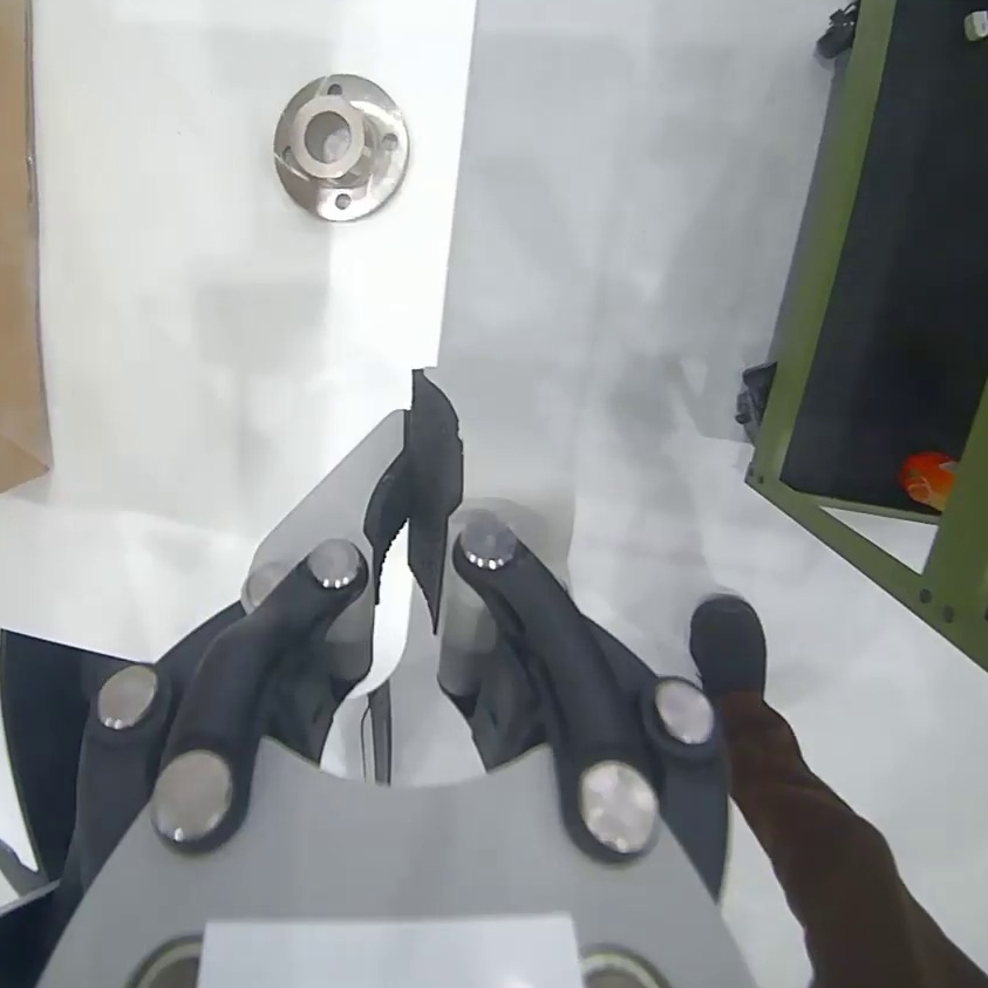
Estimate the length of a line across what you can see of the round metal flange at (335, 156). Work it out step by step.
Physical span ≈ 5.5 cm
Endpoints: (302, 206), (381, 88)
Apparent span = √((381 − 302)² + (206 − 88)²) = 142 px
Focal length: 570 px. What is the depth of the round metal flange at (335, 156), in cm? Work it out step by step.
Distance = focal length × physical span / apparent span = 570 × 5.5 / 142 = 22.1 cm
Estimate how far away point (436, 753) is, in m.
0.996
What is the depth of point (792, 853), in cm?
55.4
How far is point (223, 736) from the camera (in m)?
0.062
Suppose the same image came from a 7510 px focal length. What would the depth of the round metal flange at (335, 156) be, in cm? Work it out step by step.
Distance = focal length × physical span / apparent span = 7510 × 5.5 / 142 = 290.9 cm
